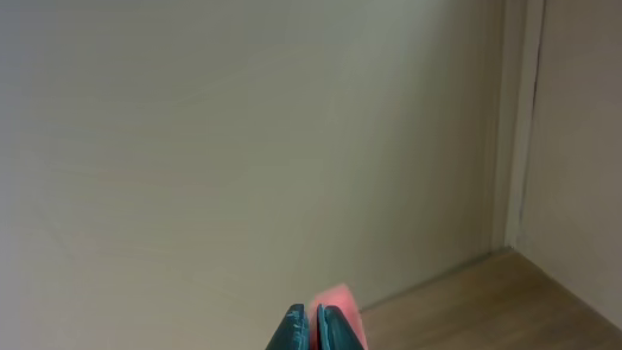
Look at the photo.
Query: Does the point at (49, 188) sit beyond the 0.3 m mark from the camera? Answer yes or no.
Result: Yes
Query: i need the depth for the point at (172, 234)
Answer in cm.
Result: 58.7 cm
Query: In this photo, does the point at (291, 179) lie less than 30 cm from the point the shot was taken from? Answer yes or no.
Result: No
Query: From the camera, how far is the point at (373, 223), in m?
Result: 0.706 m
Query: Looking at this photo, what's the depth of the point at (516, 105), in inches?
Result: 27.2 in
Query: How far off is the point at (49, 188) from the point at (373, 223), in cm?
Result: 50.2 cm
